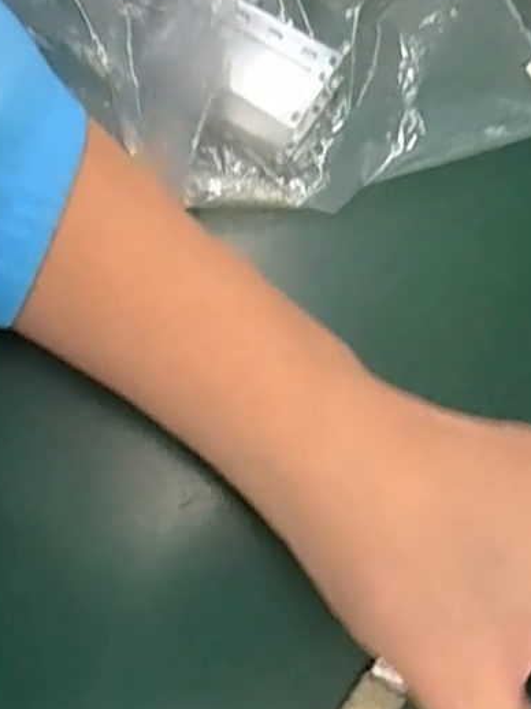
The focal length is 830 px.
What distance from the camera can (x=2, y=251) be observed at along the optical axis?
7.91 inches

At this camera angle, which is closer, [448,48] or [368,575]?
[368,575]

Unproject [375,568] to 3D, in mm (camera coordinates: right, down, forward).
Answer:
(25, 49, 194)

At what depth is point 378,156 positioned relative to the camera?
264mm

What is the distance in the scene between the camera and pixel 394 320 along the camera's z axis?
28.7 centimetres

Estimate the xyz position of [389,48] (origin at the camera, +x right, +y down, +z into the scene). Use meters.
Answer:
(0.043, -0.106, 0.283)

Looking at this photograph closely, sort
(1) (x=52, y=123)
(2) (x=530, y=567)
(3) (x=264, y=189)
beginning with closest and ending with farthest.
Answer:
1. (2) (x=530, y=567)
2. (1) (x=52, y=123)
3. (3) (x=264, y=189)

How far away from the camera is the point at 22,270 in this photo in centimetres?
20.5

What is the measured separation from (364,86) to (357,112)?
0.039ft

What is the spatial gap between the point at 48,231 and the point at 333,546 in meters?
0.10

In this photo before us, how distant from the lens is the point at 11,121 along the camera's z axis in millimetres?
204

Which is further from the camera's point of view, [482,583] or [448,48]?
[448,48]

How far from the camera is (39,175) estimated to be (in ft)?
0.67

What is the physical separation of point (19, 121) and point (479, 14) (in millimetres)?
173

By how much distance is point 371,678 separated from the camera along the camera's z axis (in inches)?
9.19

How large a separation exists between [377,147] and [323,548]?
0.13 metres

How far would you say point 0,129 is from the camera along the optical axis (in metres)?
0.20

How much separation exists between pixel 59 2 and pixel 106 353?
138 mm

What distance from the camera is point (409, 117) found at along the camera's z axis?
0.879 ft

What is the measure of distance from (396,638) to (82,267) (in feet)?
0.38

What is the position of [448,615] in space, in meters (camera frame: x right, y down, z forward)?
(0.040, 0.058, 0.190)

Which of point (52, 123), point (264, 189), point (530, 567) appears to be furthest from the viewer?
point (264, 189)

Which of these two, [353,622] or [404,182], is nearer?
[353,622]
